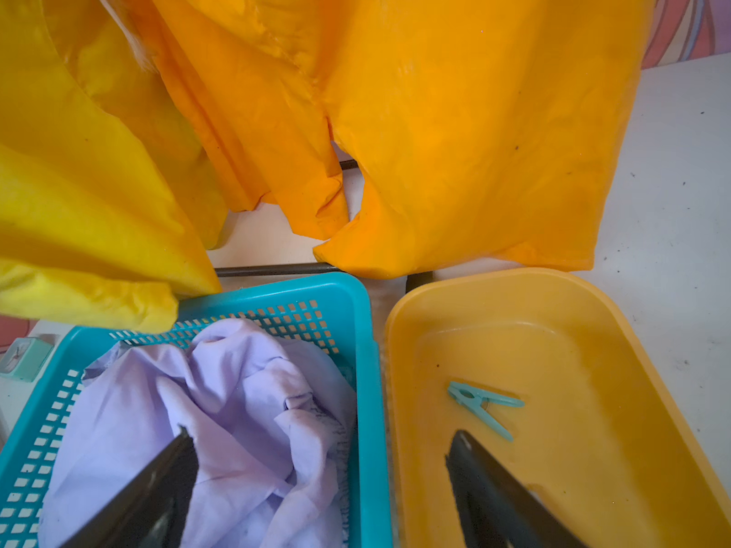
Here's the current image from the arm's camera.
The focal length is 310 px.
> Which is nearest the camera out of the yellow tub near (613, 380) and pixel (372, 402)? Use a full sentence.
Depth-wise, of the yellow tub near (613, 380) and pixel (372, 402), the nearer is pixel (372, 402).
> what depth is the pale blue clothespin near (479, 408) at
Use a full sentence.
The picture puts the pale blue clothespin near (479, 408) at a depth of 0.274 m.
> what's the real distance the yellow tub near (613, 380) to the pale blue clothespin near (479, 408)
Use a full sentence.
As the crow flies, the yellow tub near (613, 380) to the pale blue clothespin near (479, 408) is 0.093 m.
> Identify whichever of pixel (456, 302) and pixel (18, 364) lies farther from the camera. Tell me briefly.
For pixel (456, 302) versus pixel (18, 364), the deeper object is pixel (18, 364).
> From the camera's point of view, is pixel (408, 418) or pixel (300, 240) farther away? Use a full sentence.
Given pixel (300, 240) and pixel (408, 418), the farther one from the lens is pixel (300, 240).
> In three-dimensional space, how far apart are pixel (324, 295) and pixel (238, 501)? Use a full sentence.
The actual distance between pixel (324, 295) and pixel (238, 501) is close to 0.151 m.
